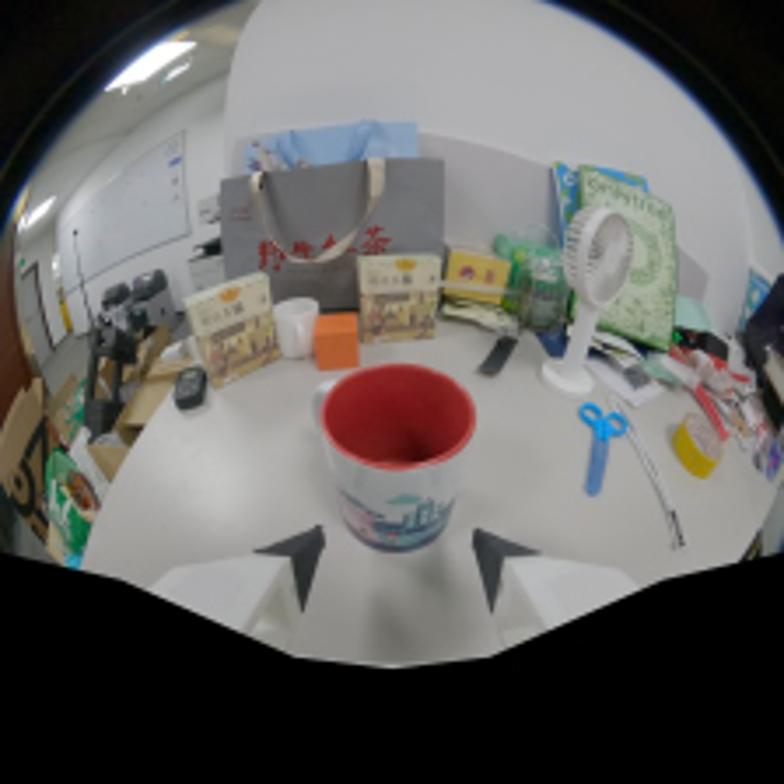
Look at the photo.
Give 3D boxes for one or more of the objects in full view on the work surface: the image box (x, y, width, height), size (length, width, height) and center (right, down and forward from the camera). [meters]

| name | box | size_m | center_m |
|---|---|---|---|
| white mug | [315, 364, 161, 189] | [0.108, 0.080, 0.094] | [-0.012, 0.042, 0.183] |

